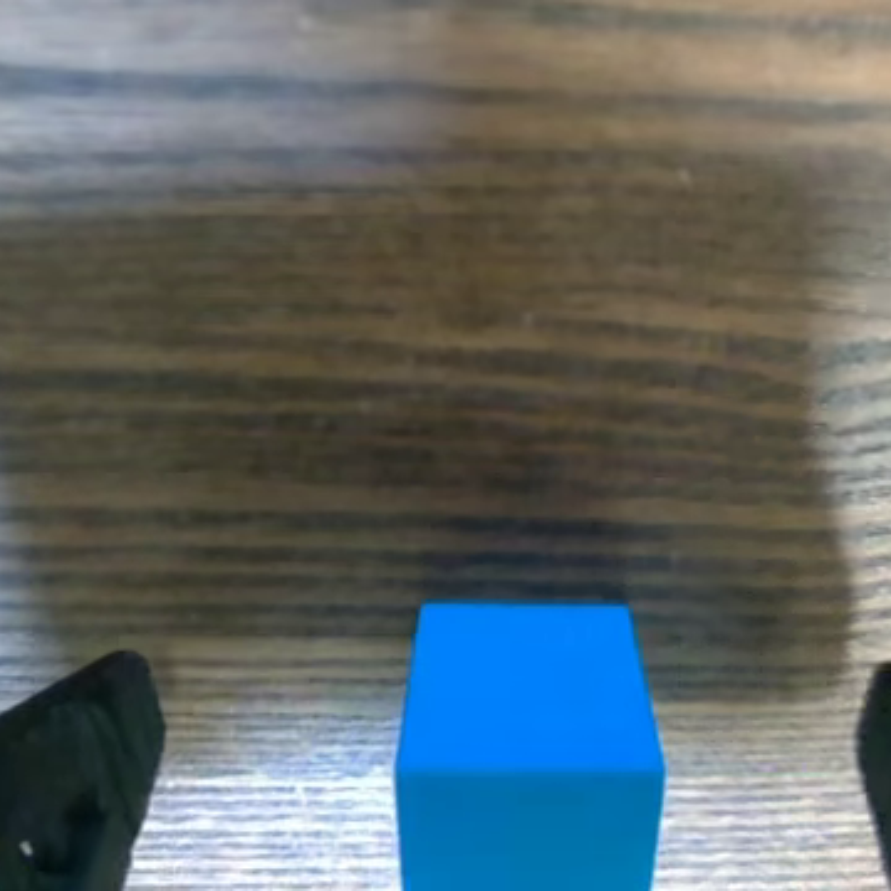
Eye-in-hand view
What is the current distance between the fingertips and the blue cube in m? 0.025
